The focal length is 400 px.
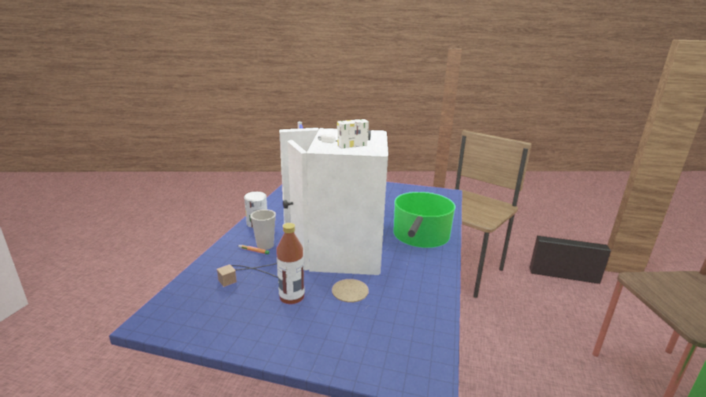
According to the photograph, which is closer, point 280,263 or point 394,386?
point 394,386

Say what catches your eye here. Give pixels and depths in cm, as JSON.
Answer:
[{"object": "block", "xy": [226, 275], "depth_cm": 109.4}, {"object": "cup", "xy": [264, 228], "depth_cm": 124.5}, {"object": "box", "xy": [352, 134], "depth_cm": 107.2}, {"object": "bottle", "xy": [290, 266], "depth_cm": 99.5}]

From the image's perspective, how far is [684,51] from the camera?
209.7cm

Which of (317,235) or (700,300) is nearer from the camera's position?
(317,235)

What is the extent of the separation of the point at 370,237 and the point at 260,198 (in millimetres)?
460

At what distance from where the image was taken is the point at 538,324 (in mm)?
2157

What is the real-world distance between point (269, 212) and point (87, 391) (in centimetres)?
121.8

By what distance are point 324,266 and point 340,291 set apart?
0.108 m

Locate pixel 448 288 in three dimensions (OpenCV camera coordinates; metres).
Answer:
(0.265, 0.250, 1.120)

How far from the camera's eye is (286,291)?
1.026 m

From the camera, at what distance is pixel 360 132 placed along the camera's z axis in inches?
42.52

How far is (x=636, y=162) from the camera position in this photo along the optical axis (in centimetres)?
240.3

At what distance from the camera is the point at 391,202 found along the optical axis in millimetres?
1644

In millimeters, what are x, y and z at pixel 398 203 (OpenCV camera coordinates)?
(159, 18, 1418)

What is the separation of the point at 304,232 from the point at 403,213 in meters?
0.352

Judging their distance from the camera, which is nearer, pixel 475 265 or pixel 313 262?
pixel 313 262

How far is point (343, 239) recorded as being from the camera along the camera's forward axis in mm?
1133

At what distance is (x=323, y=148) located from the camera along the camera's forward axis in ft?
3.530
